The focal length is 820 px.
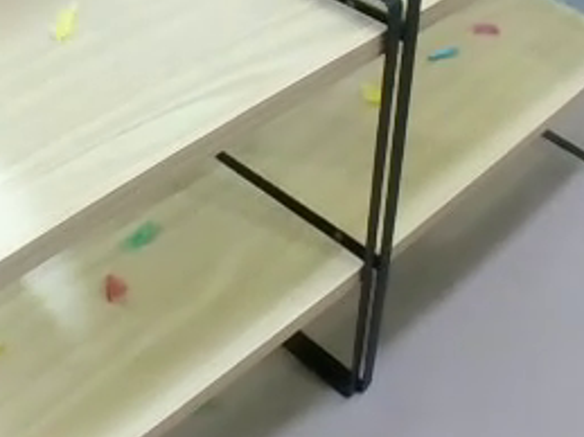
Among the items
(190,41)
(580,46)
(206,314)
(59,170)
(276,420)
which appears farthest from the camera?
(580,46)

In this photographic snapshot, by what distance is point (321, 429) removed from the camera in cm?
62.6

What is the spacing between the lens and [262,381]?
0.656 m

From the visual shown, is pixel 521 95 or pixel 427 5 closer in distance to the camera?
pixel 427 5

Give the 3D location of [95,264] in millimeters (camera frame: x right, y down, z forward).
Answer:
(-130, 30, 533)

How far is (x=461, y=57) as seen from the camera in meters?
0.707

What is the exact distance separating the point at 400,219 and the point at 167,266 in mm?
163

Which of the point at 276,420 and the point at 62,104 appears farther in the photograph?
the point at 276,420

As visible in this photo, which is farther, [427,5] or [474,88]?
[474,88]

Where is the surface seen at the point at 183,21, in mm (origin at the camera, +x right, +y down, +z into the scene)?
(-53, -102, 410)

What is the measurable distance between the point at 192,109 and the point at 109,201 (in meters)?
0.062

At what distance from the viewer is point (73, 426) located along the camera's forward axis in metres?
0.443

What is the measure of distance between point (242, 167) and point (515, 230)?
0.317m

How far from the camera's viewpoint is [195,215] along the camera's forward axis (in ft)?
1.862

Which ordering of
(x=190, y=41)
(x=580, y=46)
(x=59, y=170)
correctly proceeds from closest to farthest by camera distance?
(x=59, y=170) → (x=190, y=41) → (x=580, y=46)

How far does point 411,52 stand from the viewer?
424mm

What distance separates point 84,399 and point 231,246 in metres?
0.148

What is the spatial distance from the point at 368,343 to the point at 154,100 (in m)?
0.302

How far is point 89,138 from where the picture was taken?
0.344 metres

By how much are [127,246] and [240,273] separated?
0.266 ft

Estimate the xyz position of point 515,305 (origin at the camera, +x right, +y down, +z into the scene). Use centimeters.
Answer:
(20.3, 7.5, 71.9)

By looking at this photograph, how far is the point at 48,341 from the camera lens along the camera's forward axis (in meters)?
0.486

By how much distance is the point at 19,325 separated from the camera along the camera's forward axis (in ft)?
1.618
